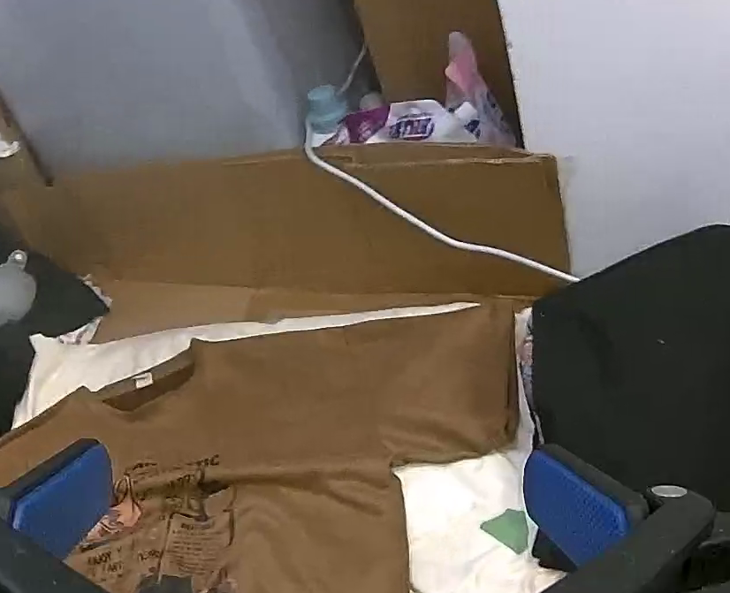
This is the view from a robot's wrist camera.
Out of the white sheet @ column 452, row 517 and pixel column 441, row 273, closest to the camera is the white sheet @ column 452, row 517.
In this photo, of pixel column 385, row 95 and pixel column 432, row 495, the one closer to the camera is pixel column 432, row 495.
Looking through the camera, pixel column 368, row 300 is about 884 mm away.
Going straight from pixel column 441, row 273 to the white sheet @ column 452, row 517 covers 318 mm.
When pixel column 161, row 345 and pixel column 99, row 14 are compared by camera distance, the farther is pixel column 161, row 345.
